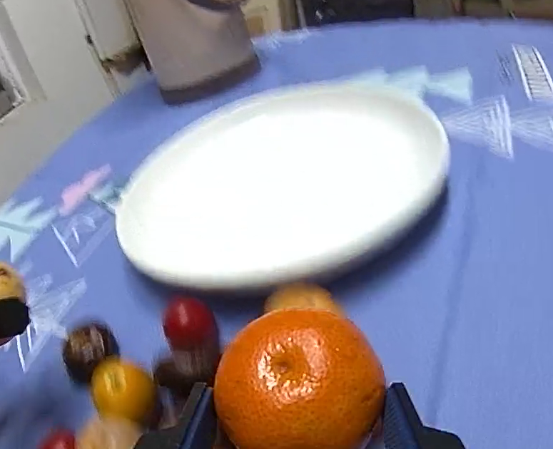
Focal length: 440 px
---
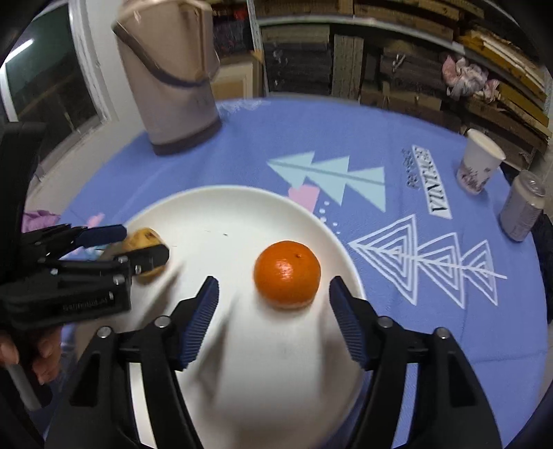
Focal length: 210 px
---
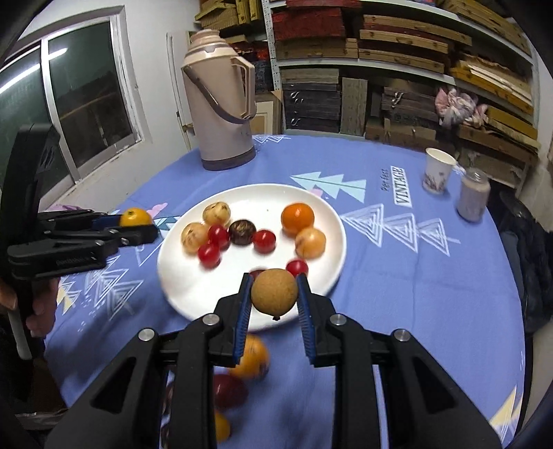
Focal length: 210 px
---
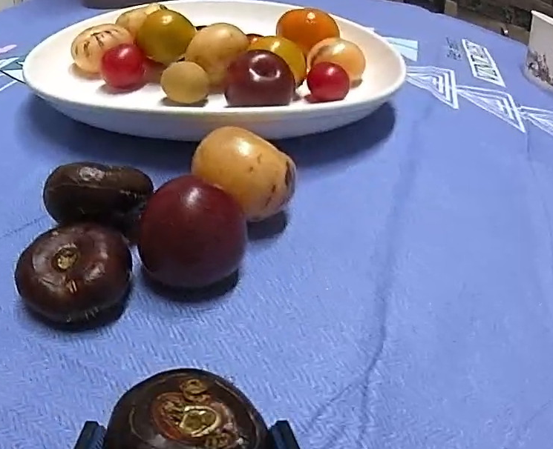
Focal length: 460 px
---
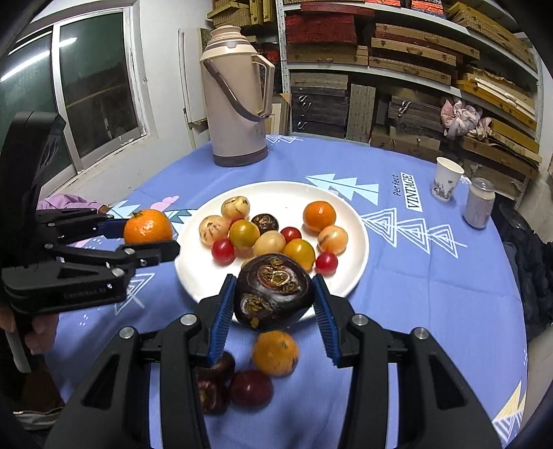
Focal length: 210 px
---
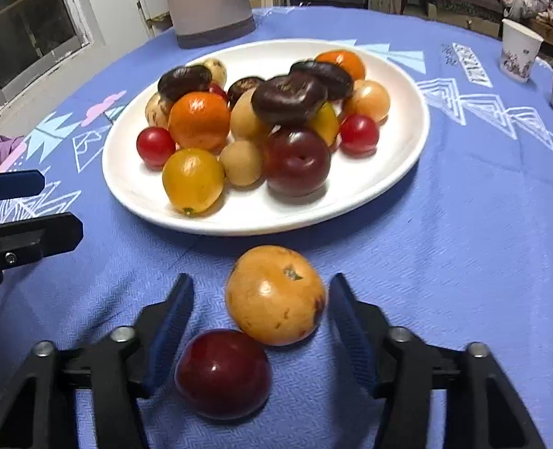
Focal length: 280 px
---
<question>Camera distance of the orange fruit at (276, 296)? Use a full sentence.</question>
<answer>Seen from the camera, the orange fruit at (276, 296) lies at a depth of 4 in.</answer>
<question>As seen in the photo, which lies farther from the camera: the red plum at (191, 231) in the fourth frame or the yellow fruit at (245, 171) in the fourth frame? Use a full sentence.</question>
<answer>Depth comparison of the red plum at (191, 231) in the fourth frame and the yellow fruit at (245, 171) in the fourth frame: the farther is the yellow fruit.</answer>
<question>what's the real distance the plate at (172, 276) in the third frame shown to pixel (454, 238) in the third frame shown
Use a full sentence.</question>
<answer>Pixel (454, 238) in the third frame shown lies at a distance from the plate at (172, 276) in the third frame shown of about 18 in.</answer>
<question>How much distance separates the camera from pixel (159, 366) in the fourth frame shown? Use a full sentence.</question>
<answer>The z-distance from the camera to pixel (159, 366) in the fourth frame shown is 5 in.</answer>
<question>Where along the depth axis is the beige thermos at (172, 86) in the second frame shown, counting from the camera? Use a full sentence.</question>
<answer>From the lens, the beige thermos at (172, 86) in the second frame shown is about 10 in away.</answer>
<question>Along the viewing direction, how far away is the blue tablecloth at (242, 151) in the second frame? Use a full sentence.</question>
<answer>The camera sees the blue tablecloth at (242, 151) in the second frame at a depth of 12 in.</answer>
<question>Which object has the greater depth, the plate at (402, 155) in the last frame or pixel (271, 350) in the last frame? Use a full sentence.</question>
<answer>As for the plate at (402, 155) in the last frame and pixel (271, 350) in the last frame, the farther away is the plate at (402, 155) in the last frame.</answer>
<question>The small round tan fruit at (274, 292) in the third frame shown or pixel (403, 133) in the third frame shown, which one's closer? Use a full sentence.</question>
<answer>Of pixel (403, 133) in the third frame shown and the small round tan fruit at (274, 292) in the third frame shown, the shallower in depth is the small round tan fruit at (274, 292) in the third frame shown.</answer>
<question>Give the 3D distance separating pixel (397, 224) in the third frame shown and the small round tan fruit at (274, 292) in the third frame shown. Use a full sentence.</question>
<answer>Taking depth into account, pixel (397, 224) in the third frame shown and the small round tan fruit at (274, 292) in the third frame shown are 12 in apart.</answer>
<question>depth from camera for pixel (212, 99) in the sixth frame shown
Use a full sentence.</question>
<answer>The depth of pixel (212, 99) in the sixth frame shown is 7 in.</answer>
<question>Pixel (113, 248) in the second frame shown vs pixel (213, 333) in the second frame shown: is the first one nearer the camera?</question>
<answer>no</answer>
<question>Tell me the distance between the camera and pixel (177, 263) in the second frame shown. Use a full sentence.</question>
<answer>The camera's distance to pixel (177, 263) in the second frame shown comes out to 8 in.</answer>
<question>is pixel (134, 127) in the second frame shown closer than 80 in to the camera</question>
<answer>yes</answer>
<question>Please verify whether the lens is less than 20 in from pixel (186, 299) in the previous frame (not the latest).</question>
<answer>yes</answer>
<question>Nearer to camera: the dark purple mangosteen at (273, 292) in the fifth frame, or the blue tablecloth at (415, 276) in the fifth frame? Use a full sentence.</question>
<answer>The dark purple mangosteen at (273, 292) in the fifth frame and the blue tablecloth at (415, 276) in the fifth frame differ in depth, and the closer of them is the dark purple mangosteen.</answer>
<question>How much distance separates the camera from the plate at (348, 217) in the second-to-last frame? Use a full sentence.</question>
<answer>The camera is separated from the plate at (348, 217) in the second-to-last frame by 12 in.</answer>
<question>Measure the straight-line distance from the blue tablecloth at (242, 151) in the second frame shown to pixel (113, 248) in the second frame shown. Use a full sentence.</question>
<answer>The straight-line distance between the blue tablecloth at (242, 151) in the second frame shown and pixel (113, 248) in the second frame shown is 9 in.</answer>
